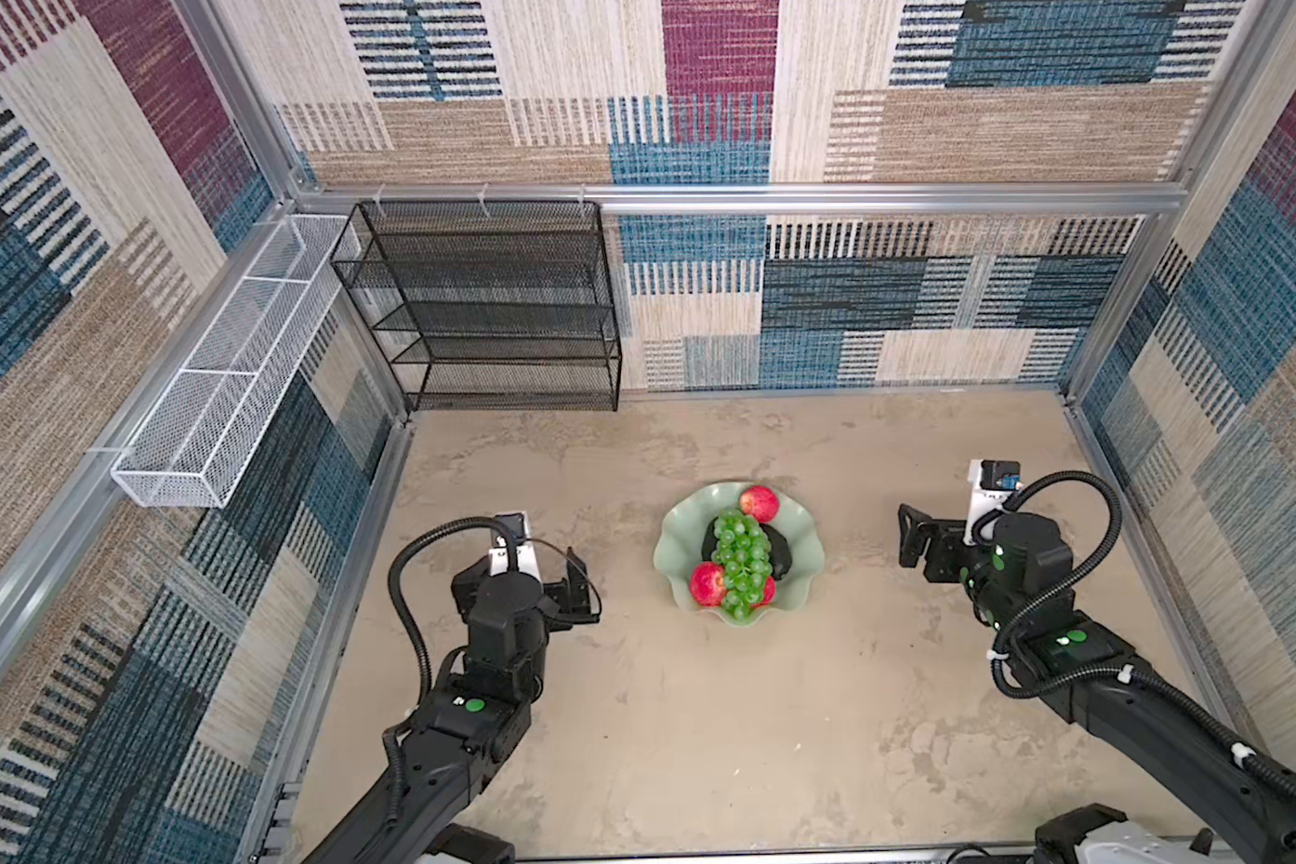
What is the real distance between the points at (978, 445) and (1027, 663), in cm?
59.6
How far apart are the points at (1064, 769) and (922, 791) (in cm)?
17.3
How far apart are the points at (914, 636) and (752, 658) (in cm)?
22.1
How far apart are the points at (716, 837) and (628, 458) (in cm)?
57.5
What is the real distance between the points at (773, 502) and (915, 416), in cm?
36.1
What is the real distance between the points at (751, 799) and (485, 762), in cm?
36.5
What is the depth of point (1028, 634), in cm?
64.4
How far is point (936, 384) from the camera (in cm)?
128.1
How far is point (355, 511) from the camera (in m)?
1.130
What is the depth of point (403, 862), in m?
0.505
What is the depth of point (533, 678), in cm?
65.6
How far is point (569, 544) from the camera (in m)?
1.043
